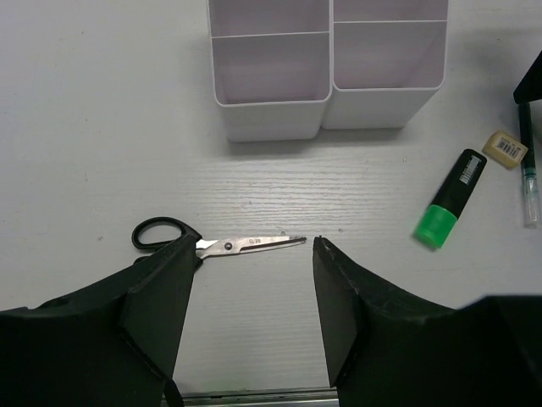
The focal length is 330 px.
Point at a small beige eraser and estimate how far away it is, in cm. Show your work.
Position in the image: (503, 147)
Edges: (489, 139), (521, 160)
Span in pixels = √((521 − 489)² + (160 − 139)²) = 38 px
Actual span ≈ 3.5 cm
Distance from the camera = focal length × actual span ÷ span in pixels = 330 × 3.5 ÷ 38 = 30.4 cm
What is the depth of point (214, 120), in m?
0.34
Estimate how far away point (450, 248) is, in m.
0.31
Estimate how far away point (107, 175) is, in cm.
32.2
